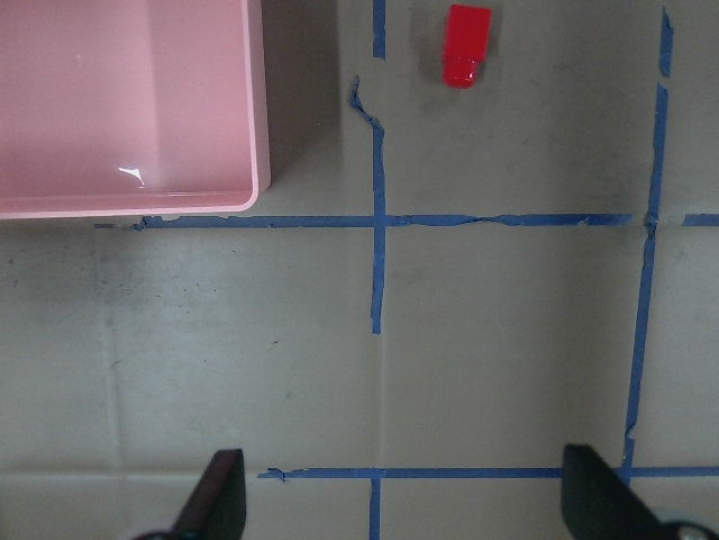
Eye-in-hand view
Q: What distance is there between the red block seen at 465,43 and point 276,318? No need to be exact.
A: 28 centimeters
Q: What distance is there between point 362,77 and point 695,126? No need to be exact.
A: 29 centimeters
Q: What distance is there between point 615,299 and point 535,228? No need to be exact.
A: 10 centimeters
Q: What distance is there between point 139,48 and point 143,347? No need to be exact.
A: 26 centimeters
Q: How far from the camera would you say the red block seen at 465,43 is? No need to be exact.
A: 40 centimeters
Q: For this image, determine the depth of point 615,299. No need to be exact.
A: 47 centimeters
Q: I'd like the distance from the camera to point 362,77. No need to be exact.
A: 43 centimeters
